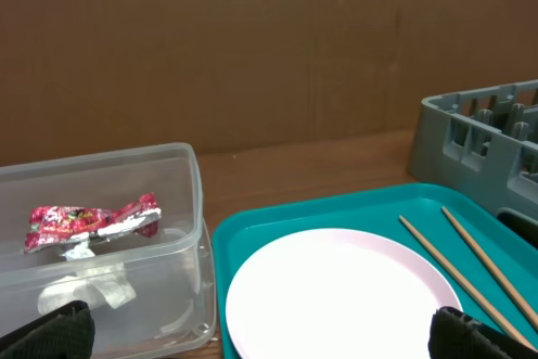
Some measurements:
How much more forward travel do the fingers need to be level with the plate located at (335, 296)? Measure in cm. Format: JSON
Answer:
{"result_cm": 17.0}
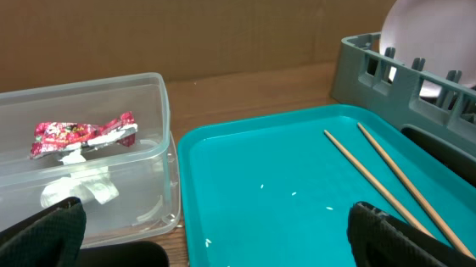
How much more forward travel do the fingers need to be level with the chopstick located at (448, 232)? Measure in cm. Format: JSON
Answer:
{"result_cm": 11.0}
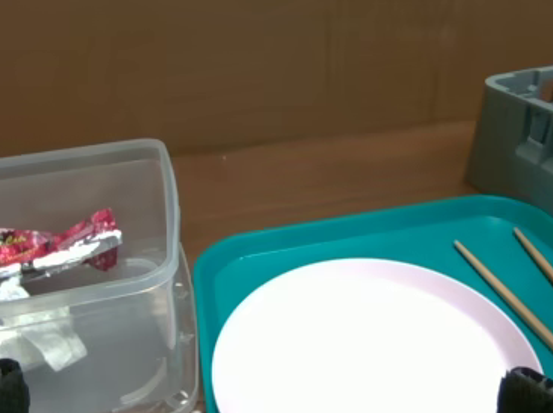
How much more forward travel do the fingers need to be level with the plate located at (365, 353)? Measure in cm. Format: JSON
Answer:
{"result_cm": 17.0}
